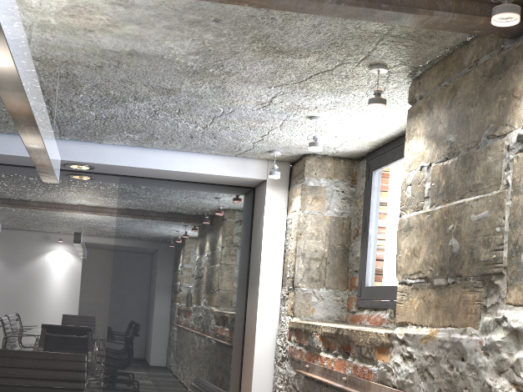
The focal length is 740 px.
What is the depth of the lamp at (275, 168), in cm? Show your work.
Edge pixels: (275, 150), (274, 179)
True span: about 19.0 cm
Span in pixels = sqrt((275 - 274)^2 + (179 - 150)^2) = 29 px
Distance from the camera = focal length * true span / span in pixels = 740 * 19.0 / 29 = 484.8 cm
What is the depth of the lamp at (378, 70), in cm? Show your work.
Edge pixels: (378, 62), (377, 112)
True span: about 20.7 cm
Span in pixels = sqrt((378 - 377)^2 + (112 - 62)^2) = 50 px
Distance from the camera = focal length * true span / span in pixels = 740 * 20.7 / 50 = 306.4 cm
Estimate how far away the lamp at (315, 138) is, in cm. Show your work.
Edge pixels: (314, 114), (314, 152)
True span: about 19.6 cm
Span in pixels = 152 - 114 = 38 px
Distance from the camera = focal length * true span / span in pixels = 740 * 19.6 / 38 = 381.7 cm
